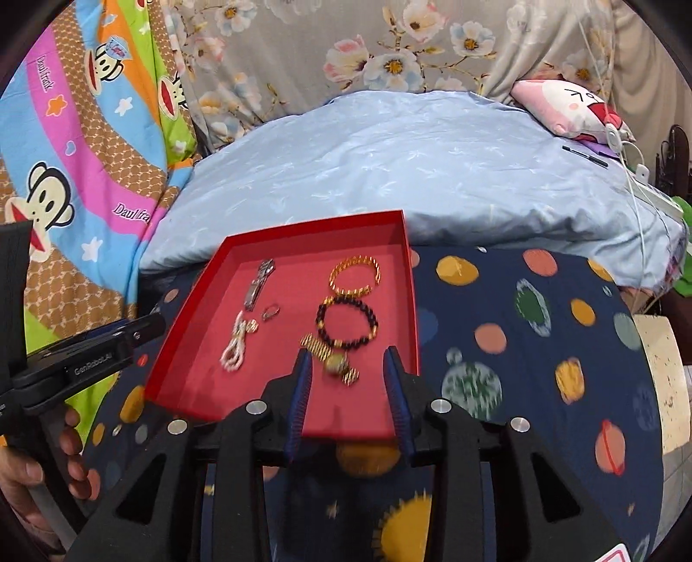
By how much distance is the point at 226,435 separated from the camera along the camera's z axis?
0.062 m

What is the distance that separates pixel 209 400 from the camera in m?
0.224

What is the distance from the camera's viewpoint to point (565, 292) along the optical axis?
0.731ft

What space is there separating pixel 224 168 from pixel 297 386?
2.441ft

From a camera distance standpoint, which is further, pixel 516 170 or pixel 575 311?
pixel 516 170

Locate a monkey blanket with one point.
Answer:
(87, 151)

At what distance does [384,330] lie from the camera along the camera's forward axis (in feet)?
0.800

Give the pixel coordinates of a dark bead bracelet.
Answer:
(348, 322)

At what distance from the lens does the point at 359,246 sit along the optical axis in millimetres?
330

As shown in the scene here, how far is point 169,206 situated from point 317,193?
0.419m

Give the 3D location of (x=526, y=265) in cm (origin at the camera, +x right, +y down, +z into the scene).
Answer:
(20.9, -3.0, 26.2)

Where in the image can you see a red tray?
(407,303)

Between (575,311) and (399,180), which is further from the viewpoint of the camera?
(399,180)

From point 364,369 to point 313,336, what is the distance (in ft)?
0.212

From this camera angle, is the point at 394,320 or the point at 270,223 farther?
the point at 270,223

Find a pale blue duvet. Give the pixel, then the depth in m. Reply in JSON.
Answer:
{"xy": [411, 164], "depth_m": 0.411}

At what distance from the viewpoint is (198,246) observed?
36.8 cm

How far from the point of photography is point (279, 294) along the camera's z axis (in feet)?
1.010

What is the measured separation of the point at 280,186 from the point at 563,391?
0.495 metres

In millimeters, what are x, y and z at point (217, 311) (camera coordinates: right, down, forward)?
(-163, 26, 309)

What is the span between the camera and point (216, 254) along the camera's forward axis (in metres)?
0.319
